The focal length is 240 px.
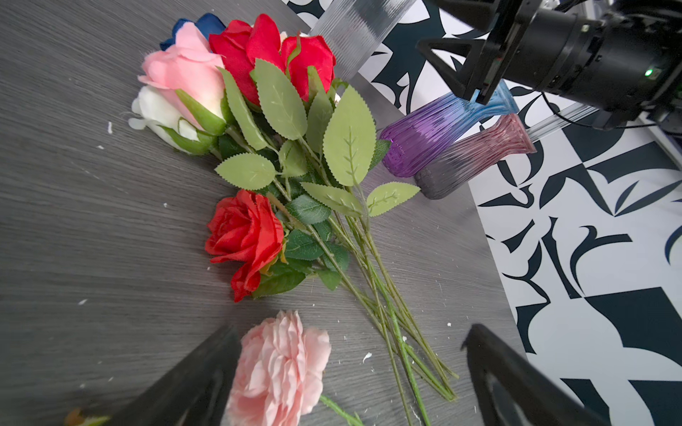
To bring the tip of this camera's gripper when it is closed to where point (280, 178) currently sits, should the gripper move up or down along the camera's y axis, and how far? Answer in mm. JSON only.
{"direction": "up", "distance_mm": 72}

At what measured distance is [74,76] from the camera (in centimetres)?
18.1

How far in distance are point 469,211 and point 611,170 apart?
36.7 centimetres

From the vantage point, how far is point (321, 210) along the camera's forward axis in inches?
8.95

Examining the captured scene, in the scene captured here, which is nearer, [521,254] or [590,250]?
[590,250]

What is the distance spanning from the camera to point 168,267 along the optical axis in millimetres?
177

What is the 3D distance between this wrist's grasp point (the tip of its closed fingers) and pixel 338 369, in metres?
0.181

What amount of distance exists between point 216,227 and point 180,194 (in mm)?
41

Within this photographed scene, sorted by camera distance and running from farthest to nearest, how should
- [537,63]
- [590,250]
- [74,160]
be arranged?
1. [590,250]
2. [537,63]
3. [74,160]

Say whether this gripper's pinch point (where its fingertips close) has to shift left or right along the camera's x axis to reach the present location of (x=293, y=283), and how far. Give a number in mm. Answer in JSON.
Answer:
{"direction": "left", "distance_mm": 49}

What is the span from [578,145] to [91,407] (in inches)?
41.27

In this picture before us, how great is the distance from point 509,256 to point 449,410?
58.2 centimetres

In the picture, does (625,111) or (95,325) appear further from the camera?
(625,111)

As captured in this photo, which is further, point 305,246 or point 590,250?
point 590,250

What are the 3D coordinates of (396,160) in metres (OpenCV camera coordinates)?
(0.090, -0.077, 0.454)

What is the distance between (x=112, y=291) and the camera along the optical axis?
0.153 metres

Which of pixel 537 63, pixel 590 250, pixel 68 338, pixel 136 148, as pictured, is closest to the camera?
pixel 68 338

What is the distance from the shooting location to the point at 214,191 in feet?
0.723

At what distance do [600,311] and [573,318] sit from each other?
2.21 inches

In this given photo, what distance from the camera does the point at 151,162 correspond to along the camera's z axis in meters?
0.195

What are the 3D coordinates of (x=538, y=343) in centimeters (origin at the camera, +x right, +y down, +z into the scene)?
(51.9, 36.3, 65.7)

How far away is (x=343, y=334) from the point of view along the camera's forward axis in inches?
10.24

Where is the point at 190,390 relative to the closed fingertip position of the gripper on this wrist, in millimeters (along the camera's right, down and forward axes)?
(-46, 0, -25)

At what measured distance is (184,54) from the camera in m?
0.158

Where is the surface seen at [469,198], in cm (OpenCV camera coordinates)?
(40.3, -1.7, 80.2)

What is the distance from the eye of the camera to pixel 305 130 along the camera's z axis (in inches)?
7.84

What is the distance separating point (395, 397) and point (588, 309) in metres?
0.644
